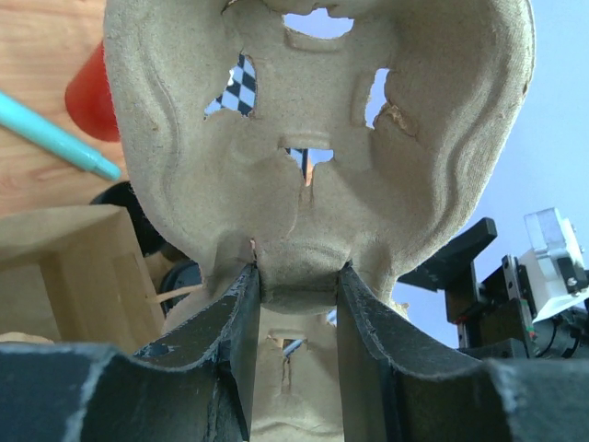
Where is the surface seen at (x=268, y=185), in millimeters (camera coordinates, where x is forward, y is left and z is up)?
(136, 9, 12)

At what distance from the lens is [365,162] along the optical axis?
5.52 inches

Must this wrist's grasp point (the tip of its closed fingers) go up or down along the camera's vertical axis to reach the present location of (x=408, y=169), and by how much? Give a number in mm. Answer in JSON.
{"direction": "up", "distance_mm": 35}

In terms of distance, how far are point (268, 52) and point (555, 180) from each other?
70.4 cm

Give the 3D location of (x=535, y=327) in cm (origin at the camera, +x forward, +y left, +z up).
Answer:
(31.6, -19.6, -8.6)

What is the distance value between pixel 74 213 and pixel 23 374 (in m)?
0.288

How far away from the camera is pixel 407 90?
0.120 metres

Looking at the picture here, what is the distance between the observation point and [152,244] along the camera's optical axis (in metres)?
0.474

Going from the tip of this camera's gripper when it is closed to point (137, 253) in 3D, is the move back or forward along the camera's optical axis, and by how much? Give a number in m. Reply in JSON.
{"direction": "forward", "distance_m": 0.151}

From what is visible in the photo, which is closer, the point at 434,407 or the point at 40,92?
the point at 434,407

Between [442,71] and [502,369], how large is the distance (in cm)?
9.5

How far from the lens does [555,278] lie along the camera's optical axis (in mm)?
286

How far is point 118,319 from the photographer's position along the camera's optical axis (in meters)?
0.347

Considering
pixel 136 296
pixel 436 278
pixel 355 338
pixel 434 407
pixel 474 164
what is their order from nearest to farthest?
1. pixel 434 407
2. pixel 355 338
3. pixel 474 164
4. pixel 136 296
5. pixel 436 278

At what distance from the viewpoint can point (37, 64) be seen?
53.9cm

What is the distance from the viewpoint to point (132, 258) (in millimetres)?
304

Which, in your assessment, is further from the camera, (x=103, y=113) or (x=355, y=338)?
(x=103, y=113)

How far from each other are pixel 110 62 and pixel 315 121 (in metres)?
0.065

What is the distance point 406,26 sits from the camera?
112 mm

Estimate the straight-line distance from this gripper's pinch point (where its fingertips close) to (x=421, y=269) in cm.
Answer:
27.3

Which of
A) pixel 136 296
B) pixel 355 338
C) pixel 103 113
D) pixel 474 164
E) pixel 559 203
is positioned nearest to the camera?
pixel 355 338

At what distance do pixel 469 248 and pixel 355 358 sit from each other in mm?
314

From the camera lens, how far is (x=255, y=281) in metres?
0.124

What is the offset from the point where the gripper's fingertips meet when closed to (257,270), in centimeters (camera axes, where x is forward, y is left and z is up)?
(-1.7, 1.4, 0.2)

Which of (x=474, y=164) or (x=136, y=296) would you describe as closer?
(x=474, y=164)

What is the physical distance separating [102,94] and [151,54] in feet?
1.576

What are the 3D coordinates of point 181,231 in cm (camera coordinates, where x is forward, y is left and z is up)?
(12.6, 3.5, -0.3)
